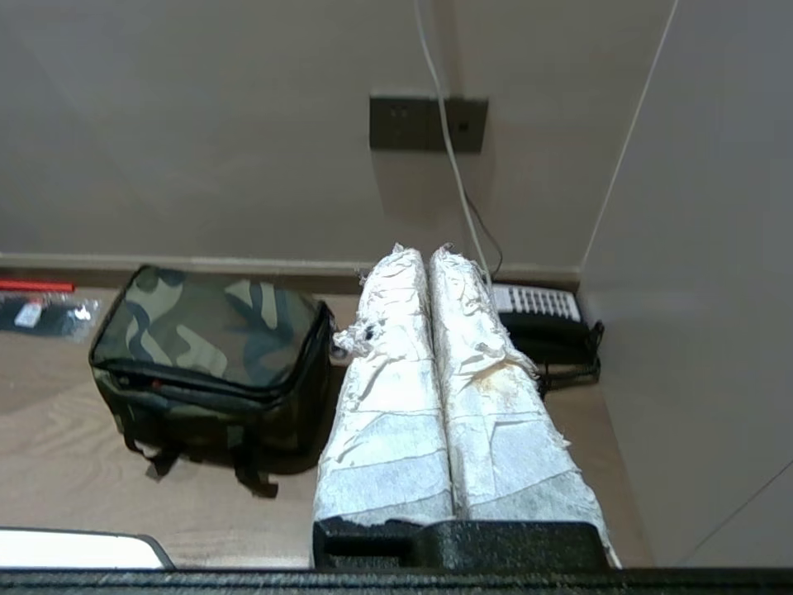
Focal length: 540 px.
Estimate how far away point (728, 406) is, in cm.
56.8
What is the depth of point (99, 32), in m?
0.724
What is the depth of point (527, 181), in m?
0.883
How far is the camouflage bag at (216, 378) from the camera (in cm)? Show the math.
Actual size ≈ 34.0 cm
Edges: (90, 352), (323, 401)
Apparent size = sqrt((323 - 90)^2 + (401 - 352)^2) = 238 px
Distance from the camera = focal length * actual size / apparent size = 540 * 34.0 / 238 = 77.1 cm
